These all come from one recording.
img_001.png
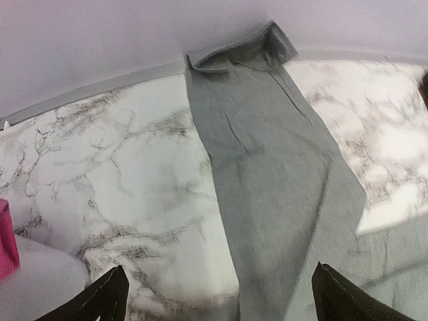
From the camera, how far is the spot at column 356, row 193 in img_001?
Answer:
23.7 cm
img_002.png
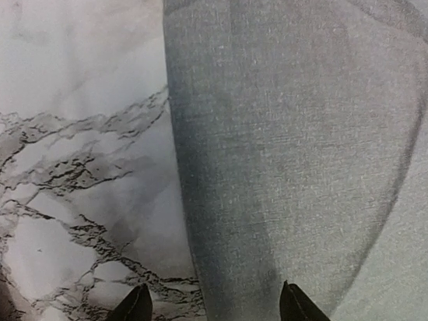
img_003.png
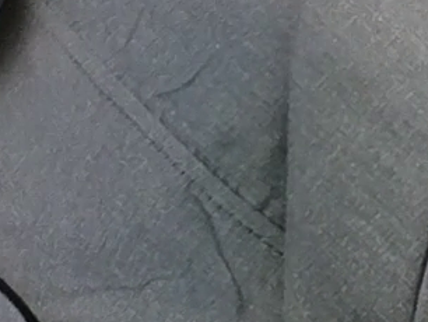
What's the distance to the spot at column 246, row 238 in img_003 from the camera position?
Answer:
12.1 cm
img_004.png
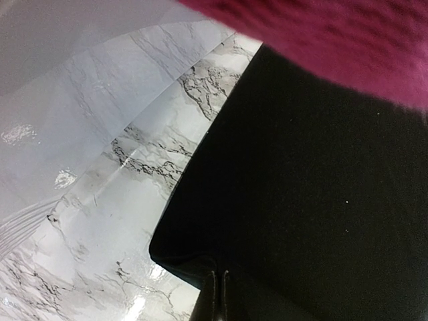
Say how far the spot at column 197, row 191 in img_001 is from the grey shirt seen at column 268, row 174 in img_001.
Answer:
7.9 cm
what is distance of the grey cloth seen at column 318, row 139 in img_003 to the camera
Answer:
11.2 cm
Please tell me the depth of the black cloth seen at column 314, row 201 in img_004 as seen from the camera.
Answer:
19.9 cm
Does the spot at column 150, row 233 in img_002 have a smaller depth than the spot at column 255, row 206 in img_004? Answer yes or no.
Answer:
yes
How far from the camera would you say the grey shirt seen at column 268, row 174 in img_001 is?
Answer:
24.4 cm
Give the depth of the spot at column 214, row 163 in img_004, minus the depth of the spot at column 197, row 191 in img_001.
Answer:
-6.1 cm
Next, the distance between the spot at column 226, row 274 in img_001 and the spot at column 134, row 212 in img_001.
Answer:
11.8 cm
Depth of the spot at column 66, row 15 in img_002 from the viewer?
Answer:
9.4 cm
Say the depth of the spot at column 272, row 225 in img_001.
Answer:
22.9 cm
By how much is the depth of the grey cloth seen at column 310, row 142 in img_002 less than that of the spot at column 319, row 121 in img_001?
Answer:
15.9 cm
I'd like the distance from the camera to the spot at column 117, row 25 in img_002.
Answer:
9.6 cm
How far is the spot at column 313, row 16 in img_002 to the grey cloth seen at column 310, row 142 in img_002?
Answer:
5.7 cm
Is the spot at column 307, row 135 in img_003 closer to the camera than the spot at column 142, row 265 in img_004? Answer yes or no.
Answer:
yes
